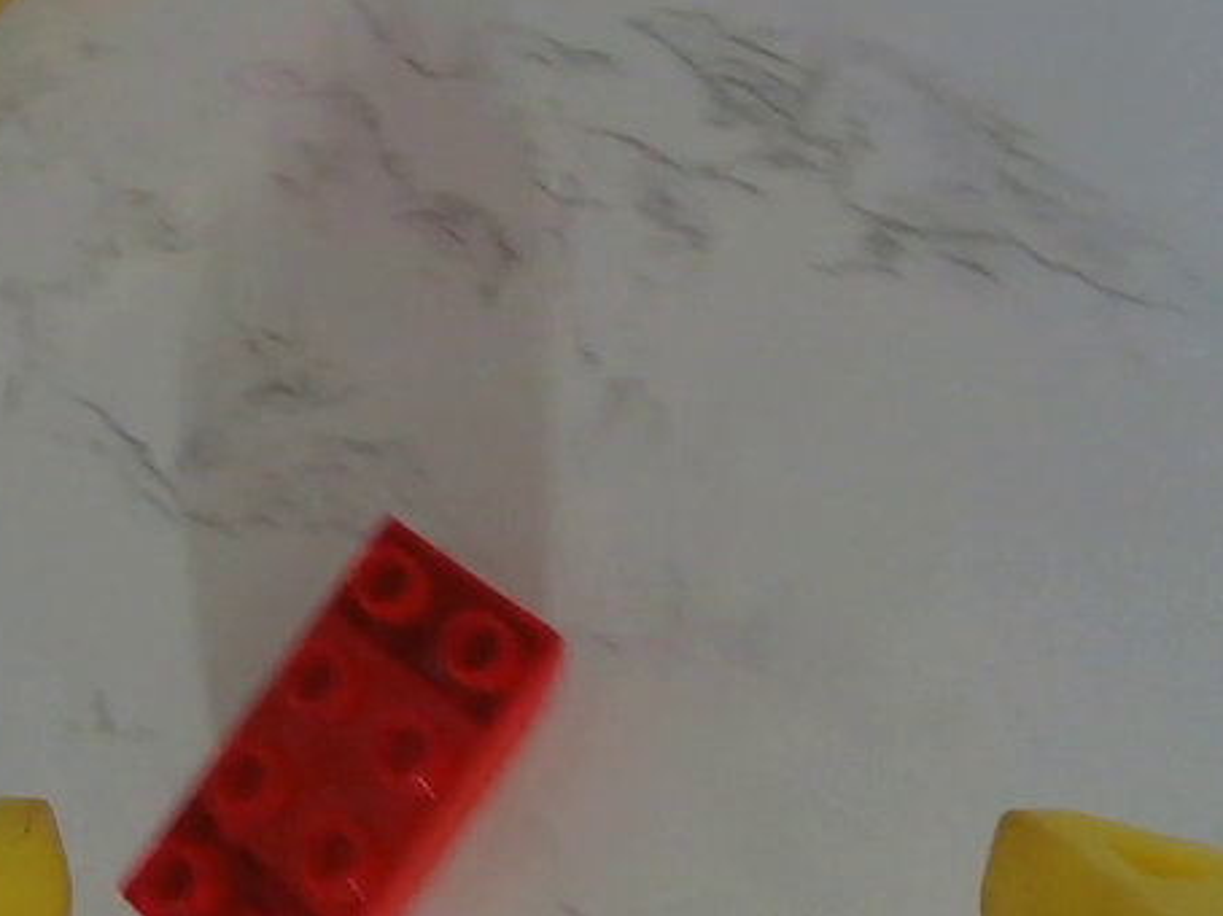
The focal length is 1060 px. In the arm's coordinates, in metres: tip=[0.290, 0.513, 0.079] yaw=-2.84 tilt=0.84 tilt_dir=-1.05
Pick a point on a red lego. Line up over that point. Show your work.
Red lego: at (346, 777)
Spot straight below the gripper: (630, 869)
Error right in the image ≈ -0.034 m
Error up in the image ≈ 0.011 m
Image right, in the arm's axes = (cos(yaw), sin(yaw)) = (cos(-2.84), sin(-2.84)) = (-0.955, -0.297)
Image up, in the arm's axes = (-sin(yaw), cos(yaw)) = (0.297, -0.955)
Move = error right * image right + error up * image up = -0.034 * (-0.955, -0.297) + 0.011 * (0.297, -0.955) = (0.036, 0.000) m
Goal = tip + move = (0.290, 0.513) + (0.036, 0.000) = (0.326, 0.513) m
Distance to move = sqrt(0.036^2 + 0.000^2) = 0.036 m
Lined up to begin with (within 0.02 m)? 0.036 >= 0.02, so no
